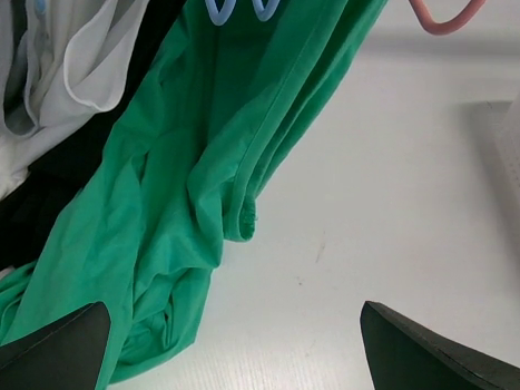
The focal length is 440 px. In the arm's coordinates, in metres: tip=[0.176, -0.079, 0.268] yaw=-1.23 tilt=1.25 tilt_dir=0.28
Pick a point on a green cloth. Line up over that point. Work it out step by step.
Green cloth: pixel (229, 95)
Spot straight below the gripper: (185, 382)
Gap right in the picture ≈ 0.018 m
Gap up in the picture ≈ 0.204 m
Picture right, in the arm's axes = (cos(yaw), sin(yaw)) = (cos(-1.23), sin(-1.23)) = (0.334, -0.942)
Picture up, in the arm's axes = (-sin(yaw), cos(yaw)) = (0.942, 0.334)
Move = gap right × picture right + gap up × picture up = 0.018 × (0.334, -0.942) + 0.204 × (0.942, 0.334) = (0.198, 0.051) m
Target = tip + move = (0.176, -0.079) + (0.198, 0.051) = (0.374, -0.028) m
Length of the move = √(0.198² + 0.051²) = 0.204 m
Lined up to begin with (within 0.02 m)? 0.204 ≥ 0.02, so no
